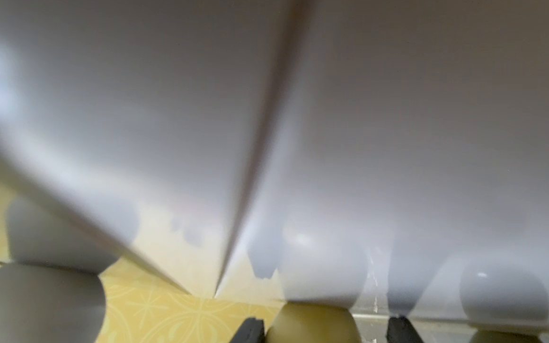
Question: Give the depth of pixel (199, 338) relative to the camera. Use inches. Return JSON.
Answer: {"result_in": 25.2}

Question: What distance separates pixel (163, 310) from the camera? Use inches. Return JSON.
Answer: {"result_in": 25.5}

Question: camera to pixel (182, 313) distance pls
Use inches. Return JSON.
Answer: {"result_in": 25.6}

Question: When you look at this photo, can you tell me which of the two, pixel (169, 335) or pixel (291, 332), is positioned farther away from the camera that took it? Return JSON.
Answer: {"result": "pixel (169, 335)"}

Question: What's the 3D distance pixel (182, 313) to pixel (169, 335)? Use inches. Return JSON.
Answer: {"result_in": 1.4}

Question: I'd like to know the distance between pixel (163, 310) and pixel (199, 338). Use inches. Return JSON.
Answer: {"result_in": 3.2}

